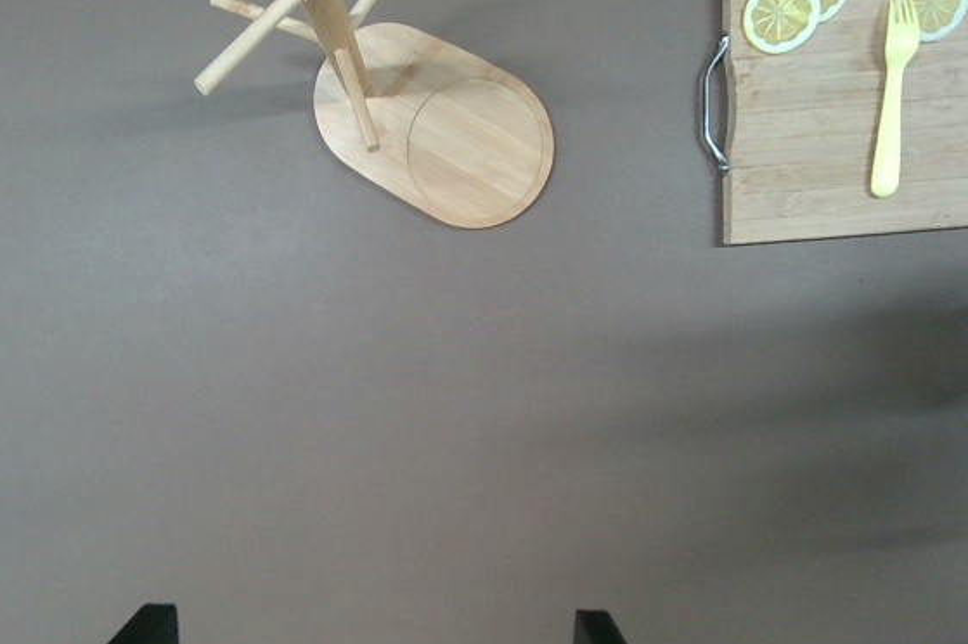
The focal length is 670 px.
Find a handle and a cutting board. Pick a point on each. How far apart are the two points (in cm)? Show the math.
Handle: at (889, 139), depth ≈ 56.9 cm
Cutting board: at (804, 104), depth ≈ 57.0 cm
Gap across the image ≈ 7.8 cm
Depth gap = 57.0 - 56.9 = 0.1 cm
Distance = sqrt(gap across the image^2 + depth gap^2) = sqrt(7.8^2 + 0.1^2) = 7.8 cm
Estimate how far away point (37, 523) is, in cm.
65.9
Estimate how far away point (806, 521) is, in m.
0.647
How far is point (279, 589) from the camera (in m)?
0.666
